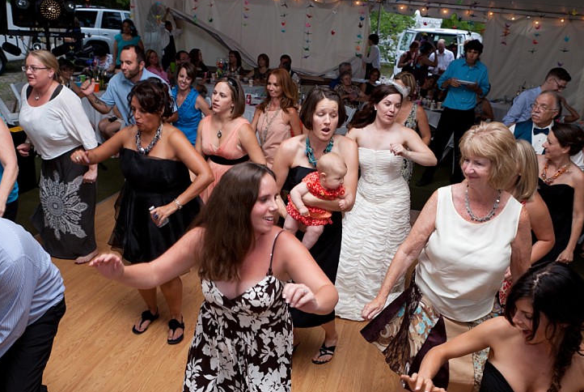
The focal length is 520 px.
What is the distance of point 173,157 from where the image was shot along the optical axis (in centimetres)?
319

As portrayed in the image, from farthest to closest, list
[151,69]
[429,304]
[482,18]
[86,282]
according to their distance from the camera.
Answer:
[482,18]
[151,69]
[86,282]
[429,304]

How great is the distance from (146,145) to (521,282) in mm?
2321

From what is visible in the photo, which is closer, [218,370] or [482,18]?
[218,370]

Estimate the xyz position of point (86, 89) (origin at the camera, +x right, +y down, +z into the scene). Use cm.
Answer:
(-216, -112, 549)

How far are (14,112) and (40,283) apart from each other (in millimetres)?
6223

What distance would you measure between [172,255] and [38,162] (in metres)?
5.88

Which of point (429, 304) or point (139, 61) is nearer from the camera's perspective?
point (429, 304)

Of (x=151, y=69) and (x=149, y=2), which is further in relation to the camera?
(x=149, y=2)

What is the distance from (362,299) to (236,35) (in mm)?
8340

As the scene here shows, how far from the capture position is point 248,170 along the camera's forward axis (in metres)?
1.79

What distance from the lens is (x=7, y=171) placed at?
9.91 feet

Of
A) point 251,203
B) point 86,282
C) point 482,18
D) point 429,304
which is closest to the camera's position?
point 251,203

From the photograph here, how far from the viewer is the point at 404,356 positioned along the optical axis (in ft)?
8.19

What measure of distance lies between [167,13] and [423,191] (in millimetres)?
6746

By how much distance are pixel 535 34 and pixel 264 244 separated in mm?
9324

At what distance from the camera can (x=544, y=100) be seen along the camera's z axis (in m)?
3.89

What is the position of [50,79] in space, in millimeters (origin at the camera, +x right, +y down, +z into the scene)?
(-1712, -821, 3700)

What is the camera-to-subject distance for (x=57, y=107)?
3700mm

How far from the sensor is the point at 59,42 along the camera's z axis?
423 inches

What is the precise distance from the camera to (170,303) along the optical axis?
339 centimetres

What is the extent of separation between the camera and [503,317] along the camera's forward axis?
1.84 meters

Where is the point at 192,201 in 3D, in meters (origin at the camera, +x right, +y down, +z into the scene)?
(-0.67, 0.04, 3.45)
